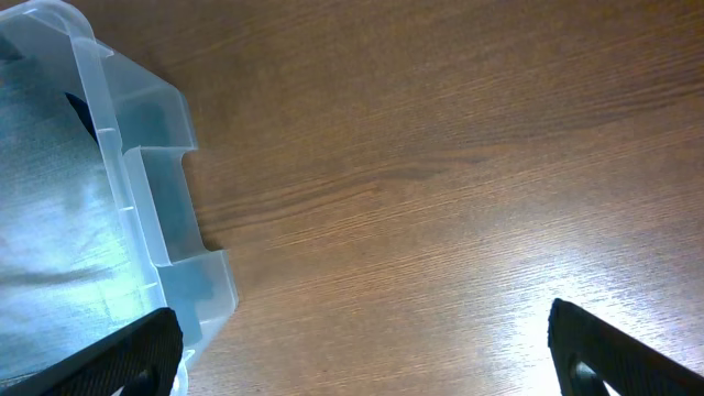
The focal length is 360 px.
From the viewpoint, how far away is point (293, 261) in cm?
35.3

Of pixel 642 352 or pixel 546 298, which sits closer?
pixel 642 352

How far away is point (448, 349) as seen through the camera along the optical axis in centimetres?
34.2

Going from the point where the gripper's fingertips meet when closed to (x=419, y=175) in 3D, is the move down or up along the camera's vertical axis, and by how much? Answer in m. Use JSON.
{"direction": "up", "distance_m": 0.055}

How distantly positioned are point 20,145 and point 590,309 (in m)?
0.59

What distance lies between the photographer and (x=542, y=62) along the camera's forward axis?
0.32m

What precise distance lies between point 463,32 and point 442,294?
0.24 meters

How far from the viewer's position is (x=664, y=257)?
1.038 feet

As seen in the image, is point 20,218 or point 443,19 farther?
point 20,218

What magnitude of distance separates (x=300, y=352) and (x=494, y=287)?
19.9 cm

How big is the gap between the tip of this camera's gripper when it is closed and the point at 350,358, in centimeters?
28.6

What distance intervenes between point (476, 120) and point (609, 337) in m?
0.28

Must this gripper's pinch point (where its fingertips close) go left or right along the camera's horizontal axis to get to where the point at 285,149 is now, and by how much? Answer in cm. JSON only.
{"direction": "left", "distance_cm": 6.1}

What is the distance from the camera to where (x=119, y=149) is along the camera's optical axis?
236 millimetres

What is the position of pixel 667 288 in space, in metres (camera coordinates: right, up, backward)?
(0.286, -0.083, -0.318)

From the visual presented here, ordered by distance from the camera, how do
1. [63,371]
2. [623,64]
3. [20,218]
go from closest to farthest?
[63,371] → [623,64] → [20,218]

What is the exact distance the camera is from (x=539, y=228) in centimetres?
32.6

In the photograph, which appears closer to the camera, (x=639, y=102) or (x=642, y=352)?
(x=642, y=352)

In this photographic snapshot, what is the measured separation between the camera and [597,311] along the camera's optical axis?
325 mm

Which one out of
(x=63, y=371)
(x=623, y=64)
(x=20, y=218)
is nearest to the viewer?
(x=63, y=371)

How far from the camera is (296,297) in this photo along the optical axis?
35.5 cm

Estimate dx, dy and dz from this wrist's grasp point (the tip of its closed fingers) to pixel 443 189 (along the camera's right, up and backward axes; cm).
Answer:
(8.9, 4.1, -23.9)

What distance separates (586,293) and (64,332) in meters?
0.53

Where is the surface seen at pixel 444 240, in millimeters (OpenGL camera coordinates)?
(90, -41, -336)

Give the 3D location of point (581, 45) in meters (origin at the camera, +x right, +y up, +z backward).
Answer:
(0.207, 0.134, -0.314)

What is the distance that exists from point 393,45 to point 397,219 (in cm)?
16.2

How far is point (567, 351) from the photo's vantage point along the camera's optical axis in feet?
0.28
